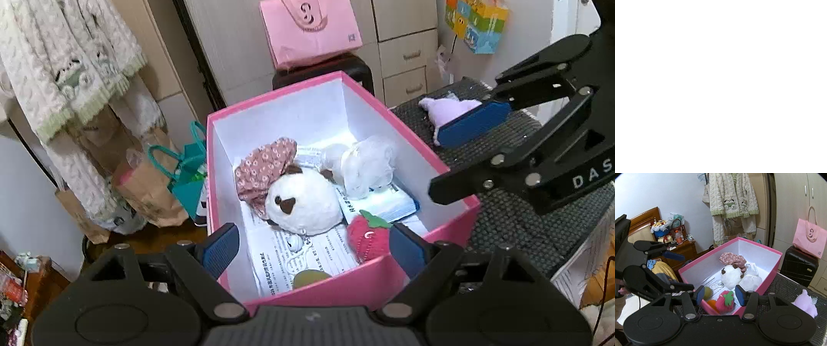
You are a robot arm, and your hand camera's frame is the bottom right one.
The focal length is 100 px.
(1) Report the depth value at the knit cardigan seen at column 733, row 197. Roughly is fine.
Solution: 0.79 m
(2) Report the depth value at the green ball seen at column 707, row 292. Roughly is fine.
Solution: 0.31 m
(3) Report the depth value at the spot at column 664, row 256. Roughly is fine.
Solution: 0.21 m
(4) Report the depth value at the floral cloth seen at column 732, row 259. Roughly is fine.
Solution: 0.33 m
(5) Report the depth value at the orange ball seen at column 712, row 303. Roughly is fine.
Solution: 0.25 m
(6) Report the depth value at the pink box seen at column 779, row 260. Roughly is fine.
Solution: 0.29 m
